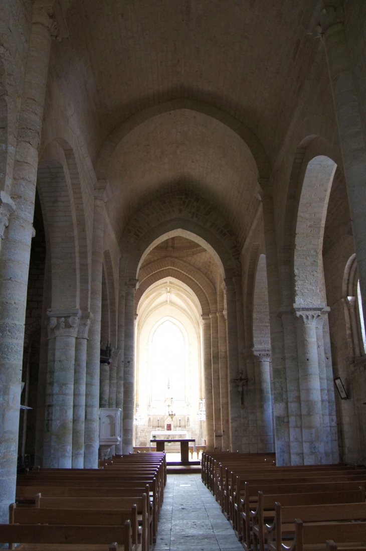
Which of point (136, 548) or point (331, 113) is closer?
point (136, 548)

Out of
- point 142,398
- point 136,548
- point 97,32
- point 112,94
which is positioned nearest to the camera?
point 136,548

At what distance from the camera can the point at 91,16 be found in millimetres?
10273

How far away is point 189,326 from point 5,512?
105 ft

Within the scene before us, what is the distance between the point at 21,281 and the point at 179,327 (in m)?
32.7

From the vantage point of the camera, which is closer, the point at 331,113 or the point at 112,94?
the point at 331,113

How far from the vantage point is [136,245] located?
19469mm

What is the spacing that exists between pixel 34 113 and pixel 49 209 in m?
4.29

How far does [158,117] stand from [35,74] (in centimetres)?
766

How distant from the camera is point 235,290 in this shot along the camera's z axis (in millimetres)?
19391

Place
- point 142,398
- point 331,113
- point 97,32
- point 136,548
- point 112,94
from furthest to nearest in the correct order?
point 142,398 > point 112,94 > point 97,32 > point 331,113 > point 136,548

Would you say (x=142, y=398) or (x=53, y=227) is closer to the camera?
(x=53, y=227)

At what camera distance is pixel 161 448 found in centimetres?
2053

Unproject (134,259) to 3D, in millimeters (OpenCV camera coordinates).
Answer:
(-1933, -651, 19375)

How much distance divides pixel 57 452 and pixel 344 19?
9929 mm

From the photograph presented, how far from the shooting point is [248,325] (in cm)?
1834

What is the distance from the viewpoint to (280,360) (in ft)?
39.7

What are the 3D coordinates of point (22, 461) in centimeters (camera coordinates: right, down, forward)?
(-465, 539, 1403)

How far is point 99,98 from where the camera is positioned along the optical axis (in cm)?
1259

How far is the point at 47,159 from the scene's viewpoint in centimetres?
1009

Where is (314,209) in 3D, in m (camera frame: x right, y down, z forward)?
(3.14, -1.57, 11.56)

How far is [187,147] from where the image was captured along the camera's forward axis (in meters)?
16.9

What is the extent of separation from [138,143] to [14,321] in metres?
10.3
